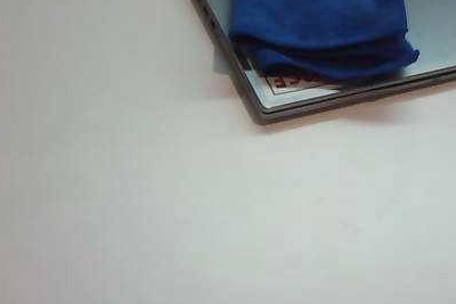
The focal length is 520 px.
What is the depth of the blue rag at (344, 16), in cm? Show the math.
Actual size ≈ 14.1 cm
Endpoints: (232, 7), (406, 21)
Size in the image = sqrt((406 - 232)^2 + (21 - 7)^2) = 175 px
Distance = focal length * actual size / size in the image = 520 * 14.1 / 175 = 41.9 cm
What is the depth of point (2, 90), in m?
0.395
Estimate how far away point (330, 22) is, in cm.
43.0
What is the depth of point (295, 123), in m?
0.406
